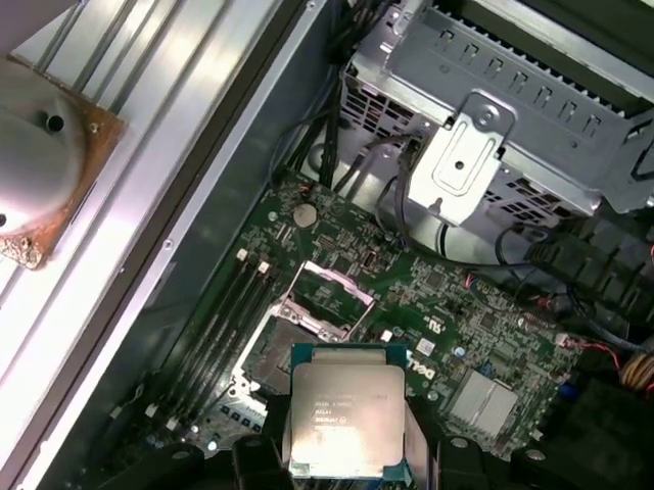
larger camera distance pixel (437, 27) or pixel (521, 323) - pixel (521, 323)
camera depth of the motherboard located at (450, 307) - 34.5 centimetres
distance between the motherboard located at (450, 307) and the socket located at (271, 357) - 15.7 centimetres
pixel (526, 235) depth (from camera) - 36.4 centimetres
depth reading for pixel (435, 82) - 26.8 centimetres
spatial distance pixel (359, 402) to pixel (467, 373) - 22.3 centimetres
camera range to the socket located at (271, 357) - 34.2 centimetres
